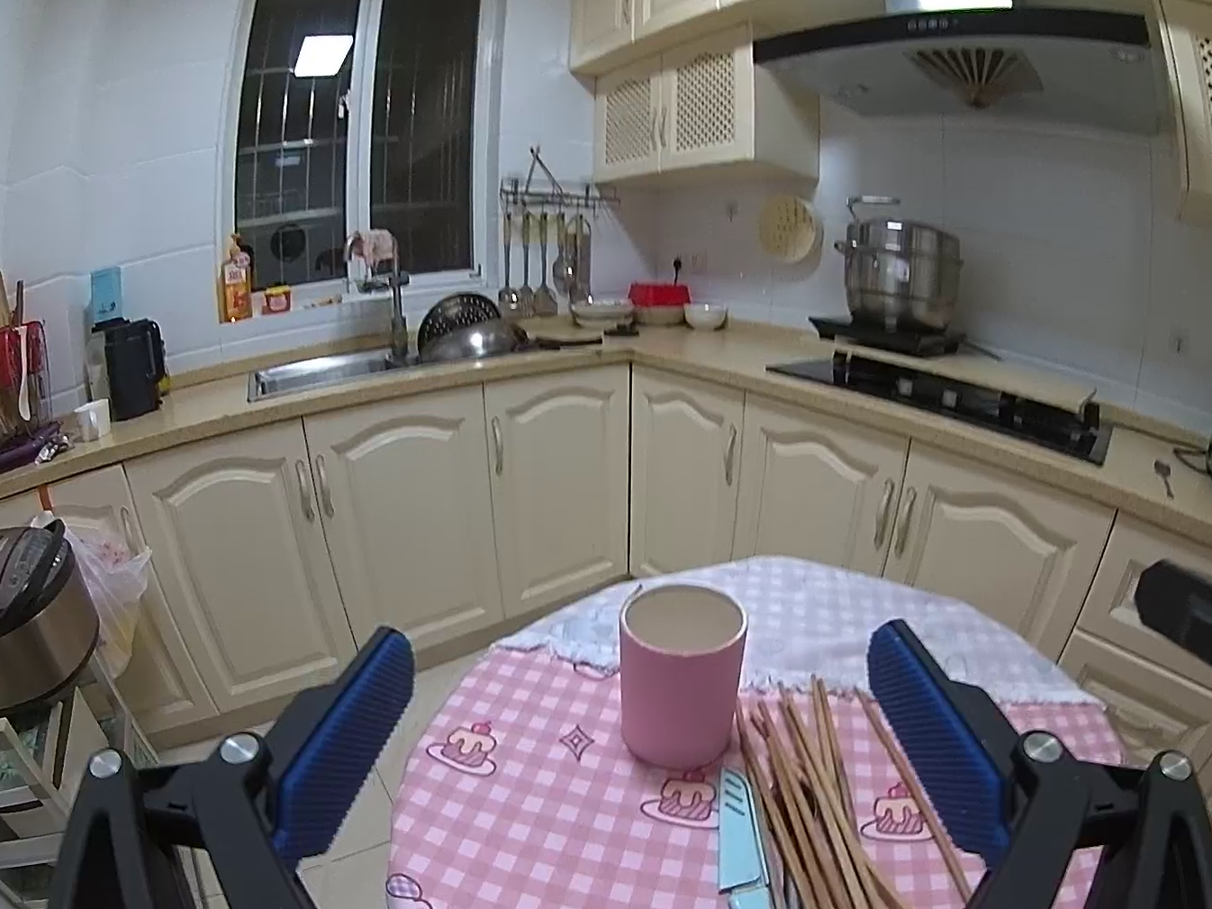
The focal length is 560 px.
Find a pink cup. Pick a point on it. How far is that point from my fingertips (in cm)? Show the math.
Where the fingertips would meet: at (638, 617), depth ≈ 13.1 cm
Pink cup: at (683, 686), depth ≈ 31.6 cm
Forward = object depth − fingertip depth = 31.6 − 13.1 = 18.5 cm
Right of the fingertips ≈ 2.7 cm
Down from the fingertips ≈ 9.3 cm
Total distance = √(forward² + right² + down²) = √(18.5² + 2.7² + 9.3²) = 20.9 cm
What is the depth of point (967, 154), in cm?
110.4
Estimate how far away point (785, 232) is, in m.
1.608
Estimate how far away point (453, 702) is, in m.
0.396
